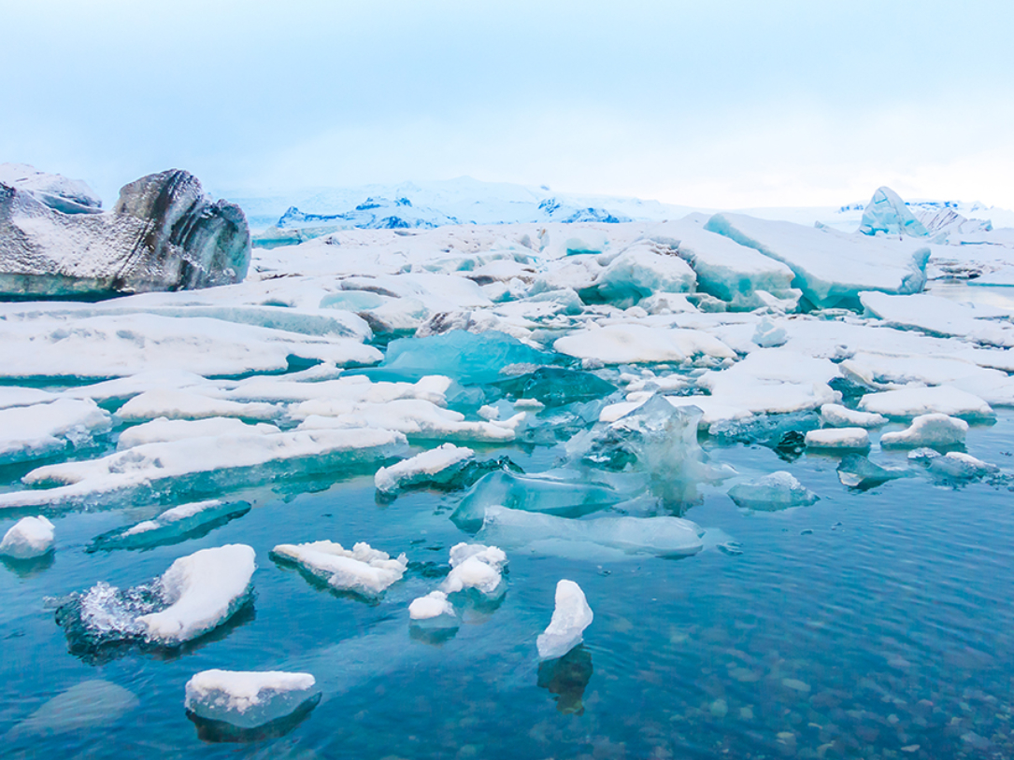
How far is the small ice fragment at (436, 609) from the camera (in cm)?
177.9
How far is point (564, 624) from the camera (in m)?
1.679
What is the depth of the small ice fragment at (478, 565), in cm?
192.4
